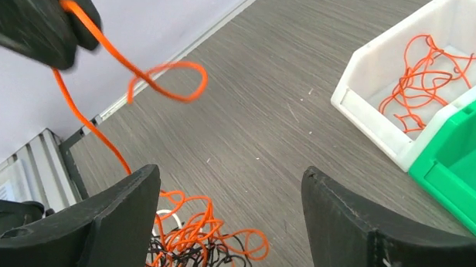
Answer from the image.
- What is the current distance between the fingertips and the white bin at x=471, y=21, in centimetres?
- 36.7cm
